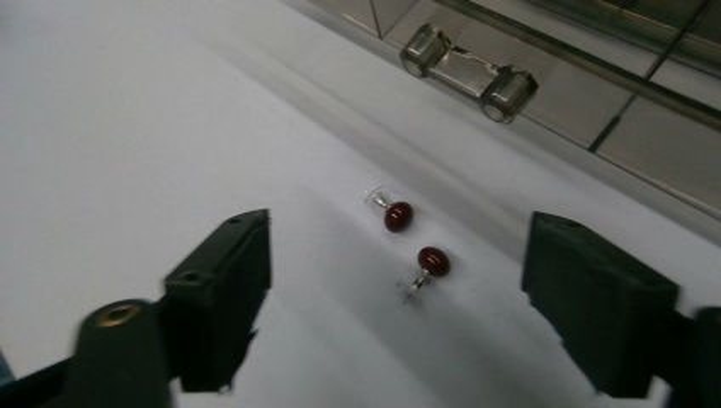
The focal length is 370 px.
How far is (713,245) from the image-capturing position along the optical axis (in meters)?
0.111

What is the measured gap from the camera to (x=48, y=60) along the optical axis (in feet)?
0.677

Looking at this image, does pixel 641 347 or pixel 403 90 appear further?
pixel 403 90

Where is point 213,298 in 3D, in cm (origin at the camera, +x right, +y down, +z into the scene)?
(-2.6, 1.7, 6.5)

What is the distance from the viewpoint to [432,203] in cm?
13.3

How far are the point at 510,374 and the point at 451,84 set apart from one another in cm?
8.7

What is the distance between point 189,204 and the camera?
0.155 metres

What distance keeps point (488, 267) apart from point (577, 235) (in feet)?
0.155

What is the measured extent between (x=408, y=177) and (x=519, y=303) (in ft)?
0.187

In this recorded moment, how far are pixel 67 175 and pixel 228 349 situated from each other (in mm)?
159

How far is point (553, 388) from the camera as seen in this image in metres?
0.107

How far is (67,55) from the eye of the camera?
20.4 cm

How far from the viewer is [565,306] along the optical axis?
0.251 ft

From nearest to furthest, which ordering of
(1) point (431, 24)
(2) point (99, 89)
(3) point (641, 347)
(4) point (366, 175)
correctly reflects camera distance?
(3) point (641, 347)
(1) point (431, 24)
(4) point (366, 175)
(2) point (99, 89)

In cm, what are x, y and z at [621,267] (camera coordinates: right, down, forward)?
(4.6, 1.1, 6.5)

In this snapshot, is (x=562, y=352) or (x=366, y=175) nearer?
(x=562, y=352)

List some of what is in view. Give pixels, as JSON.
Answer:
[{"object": "clear handle", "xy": [471, 72]}]

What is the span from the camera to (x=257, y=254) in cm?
8.8
